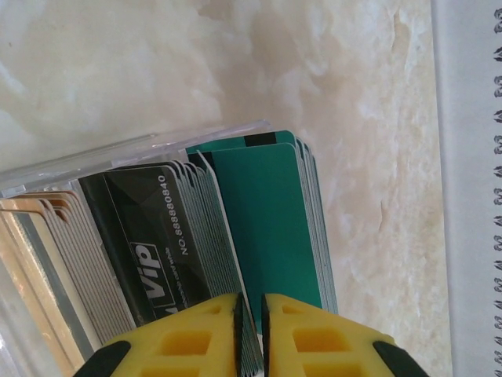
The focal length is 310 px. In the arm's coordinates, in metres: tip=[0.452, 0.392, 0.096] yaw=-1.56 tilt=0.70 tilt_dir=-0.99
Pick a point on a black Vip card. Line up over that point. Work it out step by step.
Black Vip card: pixel (150, 236)
Where the gripper would land: (227, 292)
Offset right in the picture: about -0.021 m
Offset up in the picture: about 0.019 m
Picture right, in the arm's axes = (cos(yaw), sin(yaw)) = (cos(-1.56), sin(-1.56)) = (0.011, -1.000)
Picture up, in the arm's axes = (-sin(yaw), cos(yaw)) = (1.000, 0.011)
Move = offset right * picture right + offset up * picture up = -0.021 * (0.011, -1.000) + 0.019 * (1.000, 0.011) = (0.019, 0.021) m
New position = tip + move = (0.452, 0.392) + (0.019, 0.021) = (0.471, 0.413) m
Distance to move = sqrt(0.019^2 + 0.021^2) = 0.028 m
Lined up to begin with (within 0.02 m)? 0.028 >= 0.02, so no
